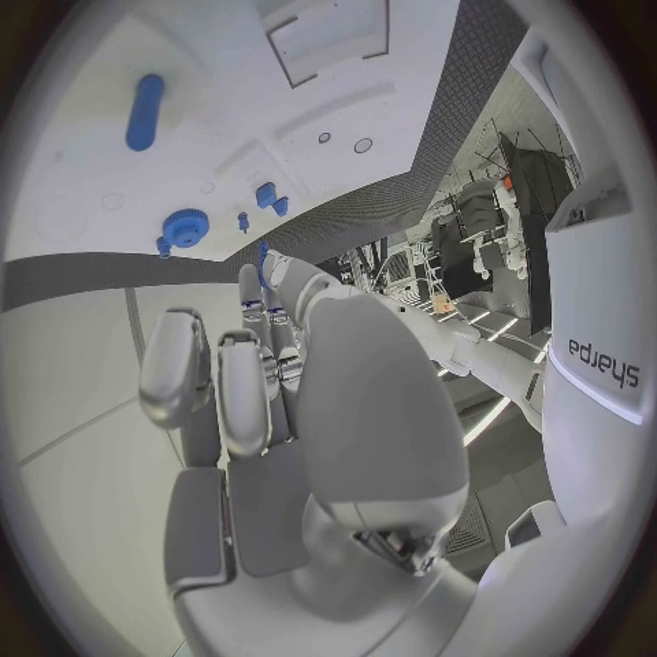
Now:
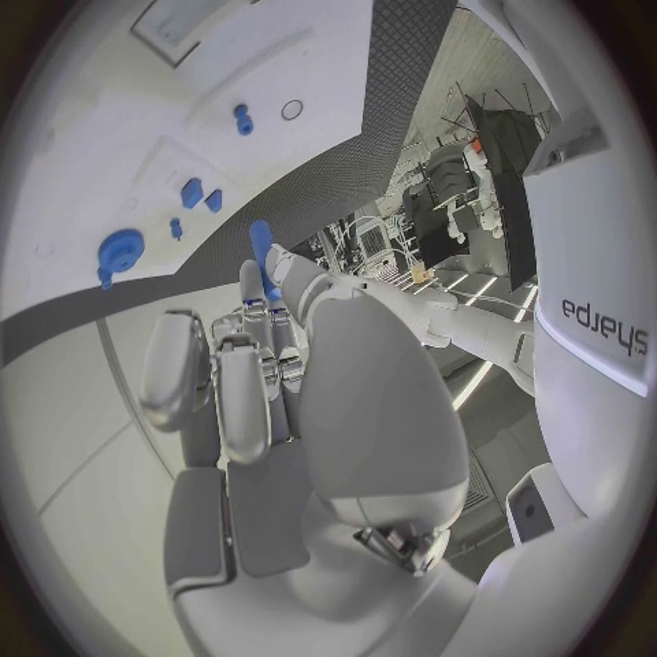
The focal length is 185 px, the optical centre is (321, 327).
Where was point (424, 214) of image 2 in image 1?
[451, 245]
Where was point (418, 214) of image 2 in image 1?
[444, 244]
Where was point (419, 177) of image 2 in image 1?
[449, 208]
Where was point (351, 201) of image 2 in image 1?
[388, 226]
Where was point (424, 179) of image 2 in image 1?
[454, 211]
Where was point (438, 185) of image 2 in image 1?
[467, 219]
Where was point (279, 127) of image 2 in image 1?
[349, 158]
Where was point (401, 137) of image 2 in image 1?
[443, 173]
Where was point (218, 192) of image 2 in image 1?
[285, 199]
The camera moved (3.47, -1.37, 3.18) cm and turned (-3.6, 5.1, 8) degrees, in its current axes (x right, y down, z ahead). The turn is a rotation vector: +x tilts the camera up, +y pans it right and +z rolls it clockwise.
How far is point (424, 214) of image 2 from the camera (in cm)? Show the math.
Match in image 1: (451, 245)
Lens distortion: too large to triangulate
Depth by eye ≈ 216.4 cm
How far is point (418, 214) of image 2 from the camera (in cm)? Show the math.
Match in image 1: (444, 244)
Lens distortion: too large to triangulate
Depth by eye ≈ 217.8 cm
